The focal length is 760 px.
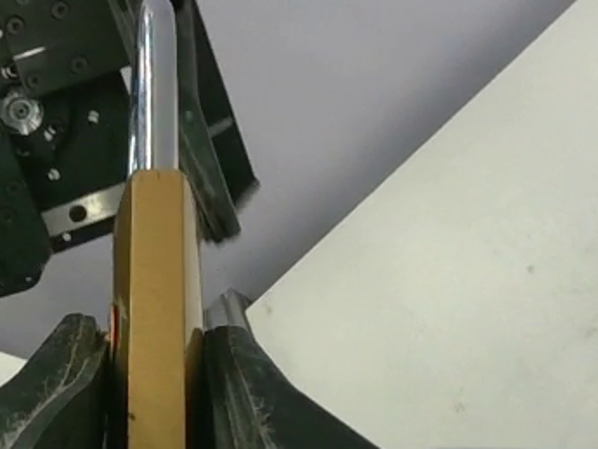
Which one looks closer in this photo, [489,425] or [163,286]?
[163,286]

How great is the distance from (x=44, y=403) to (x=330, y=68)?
27.91 inches

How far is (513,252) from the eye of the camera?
2.073ft

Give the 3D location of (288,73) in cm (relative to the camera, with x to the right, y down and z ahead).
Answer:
(-1.3, -15.1, 76.7)

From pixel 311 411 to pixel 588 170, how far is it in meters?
0.583

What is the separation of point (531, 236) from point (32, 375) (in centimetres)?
56.8

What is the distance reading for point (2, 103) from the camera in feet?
0.797

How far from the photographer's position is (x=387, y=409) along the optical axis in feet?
2.028

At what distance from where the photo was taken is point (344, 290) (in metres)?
0.745

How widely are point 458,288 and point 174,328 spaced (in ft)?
1.828

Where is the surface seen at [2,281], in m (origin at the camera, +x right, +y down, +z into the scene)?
(-0.097, 0.019, 0.234)

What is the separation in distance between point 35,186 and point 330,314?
515 mm

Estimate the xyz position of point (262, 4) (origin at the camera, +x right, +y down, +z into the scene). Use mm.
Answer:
(-37, -210, 727)

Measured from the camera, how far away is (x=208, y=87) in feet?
0.791

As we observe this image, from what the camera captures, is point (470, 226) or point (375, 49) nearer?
point (470, 226)

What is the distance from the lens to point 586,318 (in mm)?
553

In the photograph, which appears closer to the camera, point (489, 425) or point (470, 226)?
point (489, 425)

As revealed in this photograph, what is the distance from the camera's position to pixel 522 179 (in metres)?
0.677

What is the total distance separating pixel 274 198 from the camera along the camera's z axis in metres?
0.830

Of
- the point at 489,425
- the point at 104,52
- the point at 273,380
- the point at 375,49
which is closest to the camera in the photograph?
the point at 273,380

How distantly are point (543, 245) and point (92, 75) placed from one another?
46.2 cm

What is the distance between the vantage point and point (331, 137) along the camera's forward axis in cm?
81.4

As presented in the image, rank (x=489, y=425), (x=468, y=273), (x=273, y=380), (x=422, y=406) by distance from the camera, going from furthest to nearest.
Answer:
1. (x=468, y=273)
2. (x=422, y=406)
3. (x=489, y=425)
4. (x=273, y=380)
